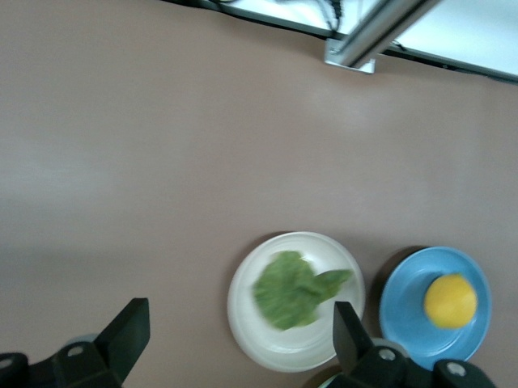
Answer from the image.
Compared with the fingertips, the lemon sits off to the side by 29.3 cm right.
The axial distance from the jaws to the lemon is 29.4 cm.
